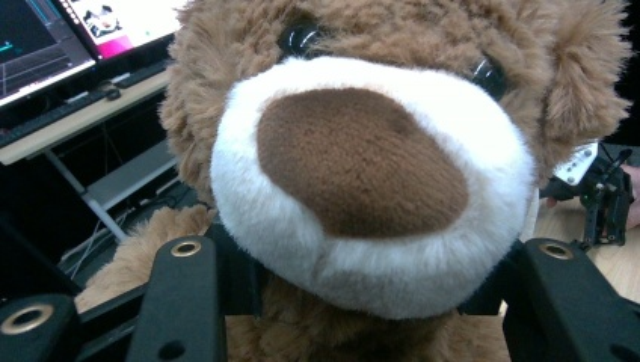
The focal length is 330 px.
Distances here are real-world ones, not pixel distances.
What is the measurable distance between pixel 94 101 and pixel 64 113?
116mm

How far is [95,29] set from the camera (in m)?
1.420

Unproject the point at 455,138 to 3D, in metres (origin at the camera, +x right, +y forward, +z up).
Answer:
(0.025, 0.060, 0.008)

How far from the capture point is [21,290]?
1.465 metres

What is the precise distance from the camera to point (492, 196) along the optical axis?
6.0 cm

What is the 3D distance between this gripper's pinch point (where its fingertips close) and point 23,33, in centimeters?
174.9

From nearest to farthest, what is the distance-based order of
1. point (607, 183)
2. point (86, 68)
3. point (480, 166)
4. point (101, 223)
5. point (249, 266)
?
point (480, 166)
point (249, 266)
point (607, 183)
point (86, 68)
point (101, 223)

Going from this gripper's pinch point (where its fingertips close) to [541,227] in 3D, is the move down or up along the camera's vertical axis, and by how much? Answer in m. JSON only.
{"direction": "down", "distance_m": 0.057}

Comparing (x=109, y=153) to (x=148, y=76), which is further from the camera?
(x=109, y=153)

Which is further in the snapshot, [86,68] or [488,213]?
[86,68]

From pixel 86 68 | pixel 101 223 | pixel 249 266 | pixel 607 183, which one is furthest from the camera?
pixel 101 223

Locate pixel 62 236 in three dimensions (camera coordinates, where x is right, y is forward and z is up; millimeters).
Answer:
(-1381, 1743, -292)

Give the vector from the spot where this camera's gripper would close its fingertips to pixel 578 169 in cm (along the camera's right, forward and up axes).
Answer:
(27.7, 24.7, 2.1)

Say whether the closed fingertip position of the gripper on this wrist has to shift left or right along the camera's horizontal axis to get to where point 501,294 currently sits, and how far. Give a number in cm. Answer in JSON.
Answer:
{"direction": "right", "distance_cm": 3.5}

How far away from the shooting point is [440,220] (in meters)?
0.060

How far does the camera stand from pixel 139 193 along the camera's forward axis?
6.639 ft

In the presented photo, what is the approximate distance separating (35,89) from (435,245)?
5.816 ft

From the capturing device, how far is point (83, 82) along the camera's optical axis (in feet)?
4.785

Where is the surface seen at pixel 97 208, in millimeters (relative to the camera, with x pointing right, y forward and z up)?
(-1058, 1546, -129)

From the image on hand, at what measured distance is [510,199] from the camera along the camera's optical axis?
61 mm

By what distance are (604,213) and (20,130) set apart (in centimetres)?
168.3

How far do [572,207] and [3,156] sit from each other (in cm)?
153.1

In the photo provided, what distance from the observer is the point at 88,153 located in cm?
162.2

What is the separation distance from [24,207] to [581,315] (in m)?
2.143

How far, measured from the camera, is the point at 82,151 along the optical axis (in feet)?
5.252

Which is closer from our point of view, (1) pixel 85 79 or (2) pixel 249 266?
(2) pixel 249 266

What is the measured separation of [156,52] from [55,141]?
0.731 m
